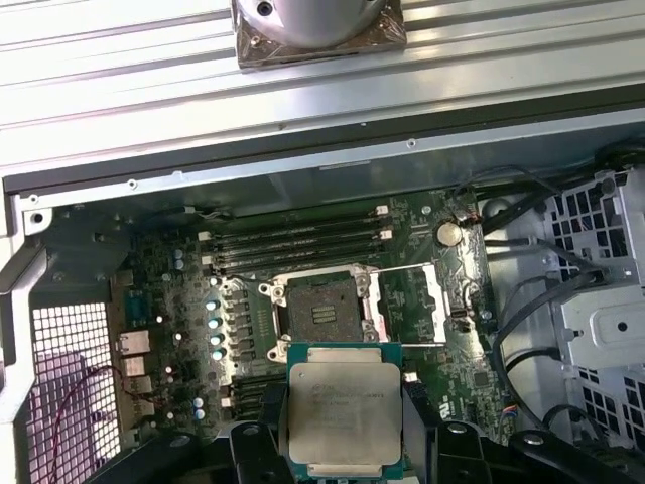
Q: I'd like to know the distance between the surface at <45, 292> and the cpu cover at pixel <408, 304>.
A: 259 mm.
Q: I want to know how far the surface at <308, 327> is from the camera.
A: 332 mm.
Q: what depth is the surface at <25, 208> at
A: 197 mm.
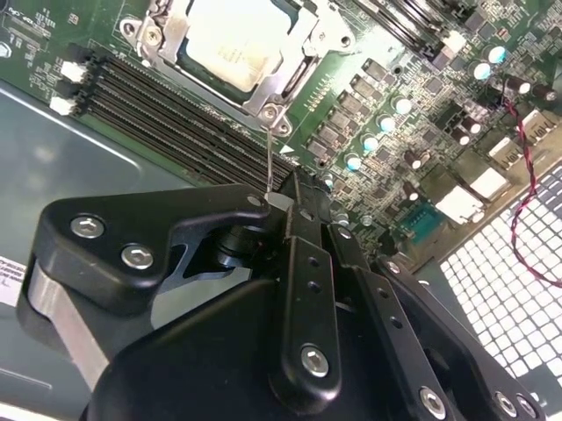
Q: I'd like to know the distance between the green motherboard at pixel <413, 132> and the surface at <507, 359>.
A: 123 mm.
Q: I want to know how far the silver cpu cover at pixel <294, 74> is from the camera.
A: 180 mm.
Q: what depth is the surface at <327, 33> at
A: 171 mm.
